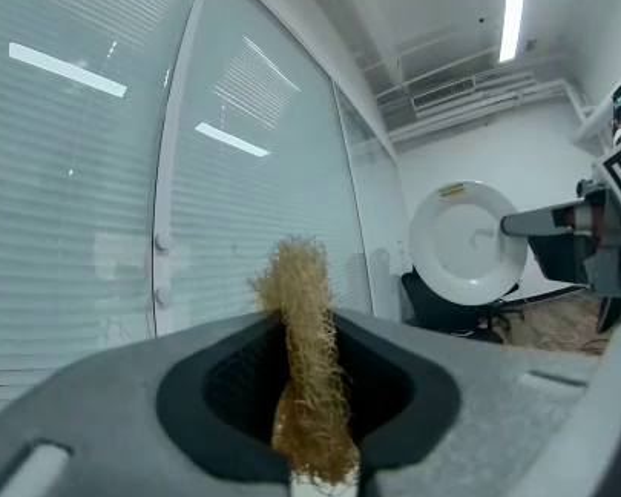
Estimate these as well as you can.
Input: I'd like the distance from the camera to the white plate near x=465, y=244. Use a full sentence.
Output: Measured from the camera, the white plate near x=465, y=244 is 0.27 metres away.
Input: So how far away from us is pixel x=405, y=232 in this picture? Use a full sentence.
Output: Pixel x=405, y=232 appears at a camera distance of 2.61 metres.
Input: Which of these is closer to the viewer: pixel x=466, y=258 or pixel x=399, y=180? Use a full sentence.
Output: From the camera's viewpoint, the closer of pixel x=466, y=258 and pixel x=399, y=180 is pixel x=466, y=258.
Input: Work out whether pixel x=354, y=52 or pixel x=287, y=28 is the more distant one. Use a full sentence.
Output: Comparing pixel x=287, y=28 and pixel x=354, y=52, the more distant object is pixel x=354, y=52.
